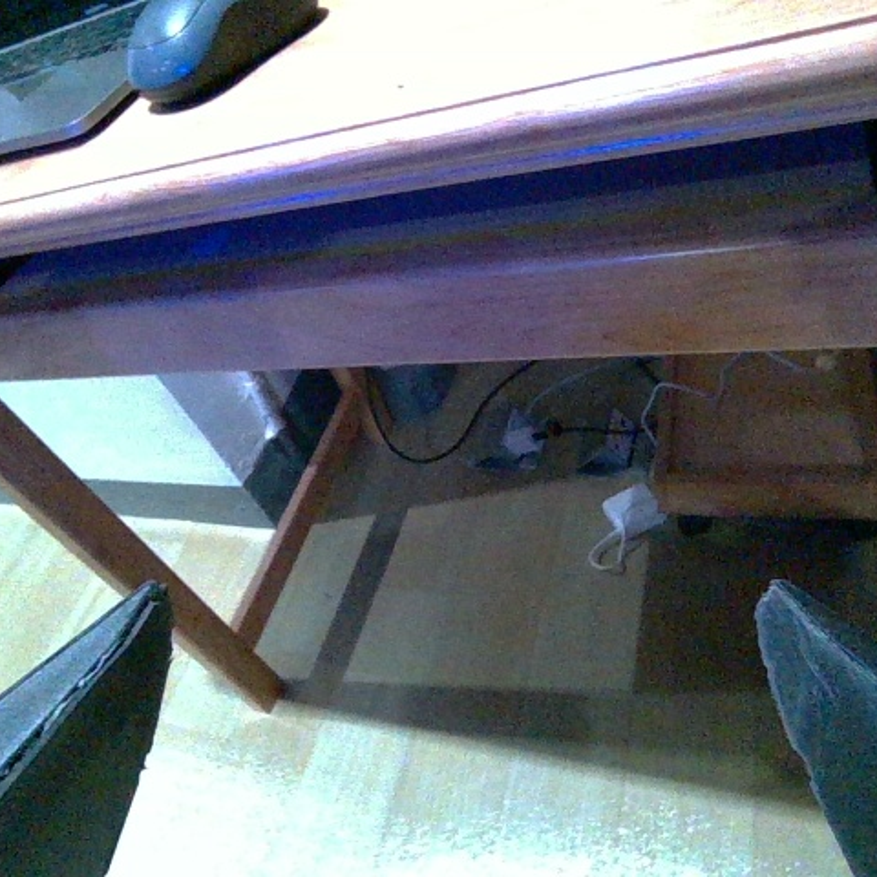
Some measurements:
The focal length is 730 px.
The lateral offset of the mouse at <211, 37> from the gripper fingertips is 3.5 inches left.
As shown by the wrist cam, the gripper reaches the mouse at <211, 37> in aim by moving up.
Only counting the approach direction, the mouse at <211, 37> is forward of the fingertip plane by 10.7 inches.
